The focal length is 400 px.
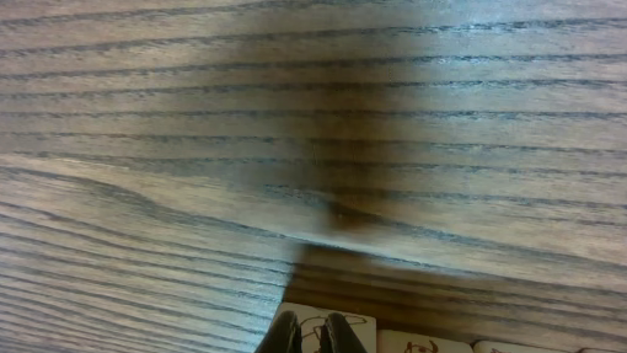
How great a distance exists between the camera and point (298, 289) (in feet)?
0.407

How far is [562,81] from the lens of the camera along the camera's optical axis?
0.329ft

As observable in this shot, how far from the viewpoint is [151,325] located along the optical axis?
13.5 centimetres

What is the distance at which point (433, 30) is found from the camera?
102mm

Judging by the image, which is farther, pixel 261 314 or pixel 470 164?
pixel 261 314

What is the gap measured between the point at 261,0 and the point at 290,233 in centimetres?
6.5

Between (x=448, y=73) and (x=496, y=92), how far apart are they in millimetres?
13

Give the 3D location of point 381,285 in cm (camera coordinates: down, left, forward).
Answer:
(3.3, -2.1, 12.0)

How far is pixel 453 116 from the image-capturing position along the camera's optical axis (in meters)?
0.106

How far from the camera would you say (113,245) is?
0.129 m

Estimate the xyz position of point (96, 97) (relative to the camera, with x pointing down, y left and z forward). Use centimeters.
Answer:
(-2.3, 6.5, 11.8)

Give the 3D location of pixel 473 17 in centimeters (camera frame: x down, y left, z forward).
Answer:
(-3.9, -4.0, 10.0)

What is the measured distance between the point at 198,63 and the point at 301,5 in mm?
32

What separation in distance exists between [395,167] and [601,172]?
0.174 ft

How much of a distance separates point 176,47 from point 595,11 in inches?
4.19

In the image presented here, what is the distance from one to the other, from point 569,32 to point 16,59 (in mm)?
153

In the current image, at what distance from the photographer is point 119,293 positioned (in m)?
0.134

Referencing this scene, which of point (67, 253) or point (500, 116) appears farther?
point (67, 253)

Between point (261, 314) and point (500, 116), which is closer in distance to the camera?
point (500, 116)

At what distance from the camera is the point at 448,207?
0.111 m

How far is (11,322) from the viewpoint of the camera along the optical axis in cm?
14.3
